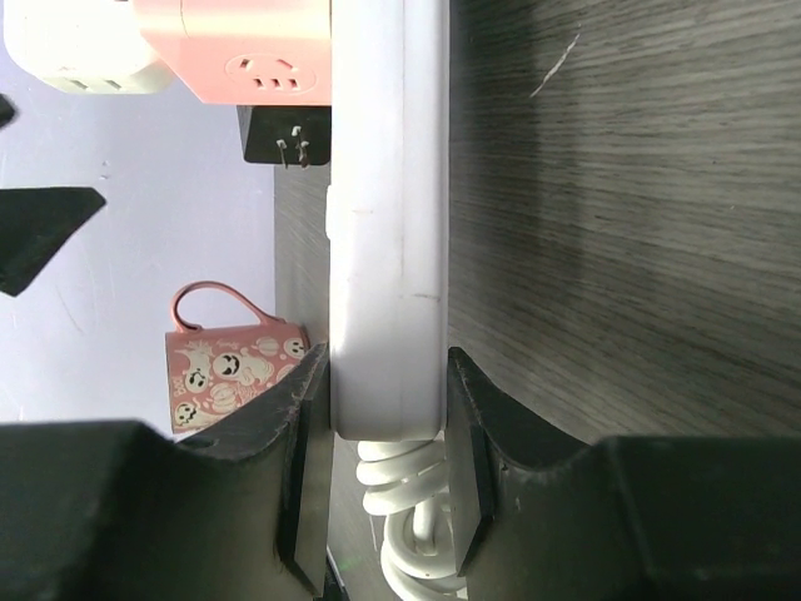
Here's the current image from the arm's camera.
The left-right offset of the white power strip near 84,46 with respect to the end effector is 4.0 inches left.
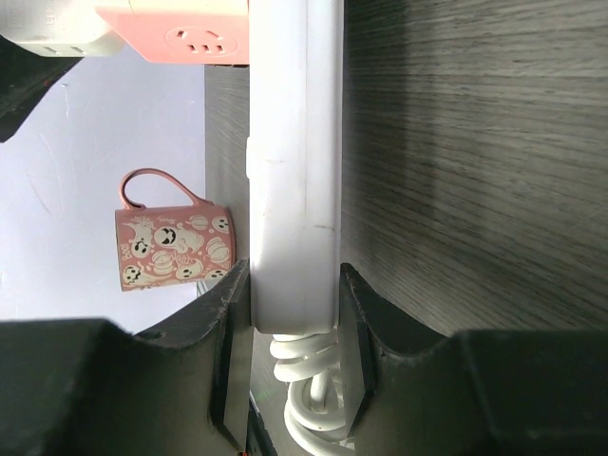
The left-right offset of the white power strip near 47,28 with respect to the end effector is 4.2 inches left.
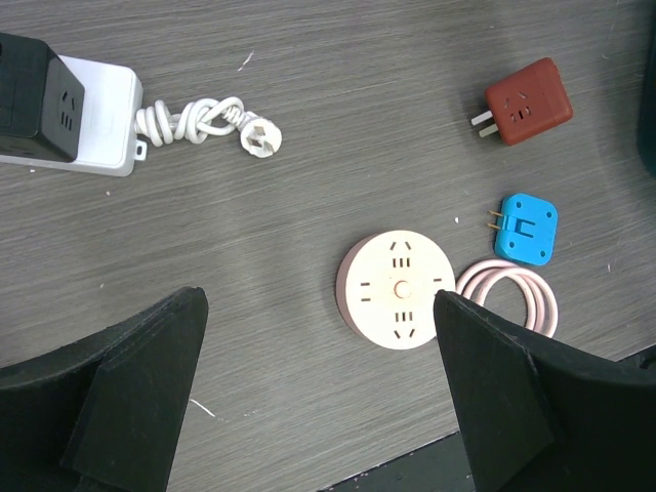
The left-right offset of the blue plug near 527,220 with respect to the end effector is 7.7 inches right.
